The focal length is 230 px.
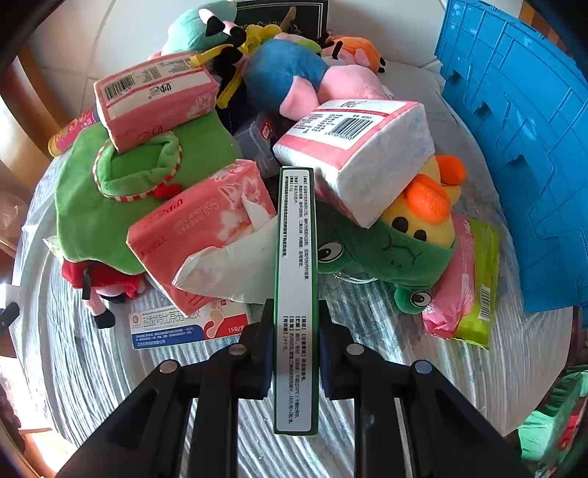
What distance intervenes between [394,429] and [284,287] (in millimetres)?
75

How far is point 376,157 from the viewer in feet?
0.396

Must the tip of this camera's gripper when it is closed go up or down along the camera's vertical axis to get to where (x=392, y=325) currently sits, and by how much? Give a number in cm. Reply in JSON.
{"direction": "down", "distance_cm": 4.2}

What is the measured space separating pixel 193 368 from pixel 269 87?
0.258 metres

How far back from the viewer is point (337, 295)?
22.1 centimetres

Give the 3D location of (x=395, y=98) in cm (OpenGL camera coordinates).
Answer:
(16.2, 24.0, -27.4)

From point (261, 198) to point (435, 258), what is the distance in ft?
0.486

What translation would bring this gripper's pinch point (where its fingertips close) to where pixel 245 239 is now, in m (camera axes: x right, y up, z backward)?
(-0.036, 0.044, -0.034)

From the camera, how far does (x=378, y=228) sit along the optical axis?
0.158 meters

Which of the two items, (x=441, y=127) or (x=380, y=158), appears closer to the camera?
(x=380, y=158)

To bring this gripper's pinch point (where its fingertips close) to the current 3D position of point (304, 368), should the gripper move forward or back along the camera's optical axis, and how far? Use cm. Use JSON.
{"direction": "back", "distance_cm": 4.5}

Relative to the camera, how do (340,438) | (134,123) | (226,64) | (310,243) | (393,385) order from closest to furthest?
(393,385) → (310,243) → (134,123) → (340,438) → (226,64)

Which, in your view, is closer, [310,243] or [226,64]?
[310,243]

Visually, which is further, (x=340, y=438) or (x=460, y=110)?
(x=460, y=110)

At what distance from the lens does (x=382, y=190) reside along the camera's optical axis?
13.7cm

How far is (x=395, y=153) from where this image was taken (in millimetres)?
124

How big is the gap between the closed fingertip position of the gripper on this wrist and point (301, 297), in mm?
33

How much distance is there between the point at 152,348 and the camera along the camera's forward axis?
0.592 ft

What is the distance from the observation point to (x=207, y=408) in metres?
0.048

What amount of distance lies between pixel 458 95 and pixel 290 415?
0.535 m

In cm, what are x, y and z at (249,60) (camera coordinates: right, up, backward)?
(-5.3, 22.7, -19.7)

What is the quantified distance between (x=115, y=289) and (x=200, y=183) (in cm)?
15.2

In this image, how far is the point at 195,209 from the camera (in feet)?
0.483

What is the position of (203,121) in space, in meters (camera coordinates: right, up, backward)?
(-0.096, 0.138, -0.201)

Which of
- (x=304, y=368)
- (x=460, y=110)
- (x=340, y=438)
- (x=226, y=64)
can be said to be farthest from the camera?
(x=460, y=110)

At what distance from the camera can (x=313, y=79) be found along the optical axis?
192 millimetres

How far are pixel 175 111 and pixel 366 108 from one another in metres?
0.172
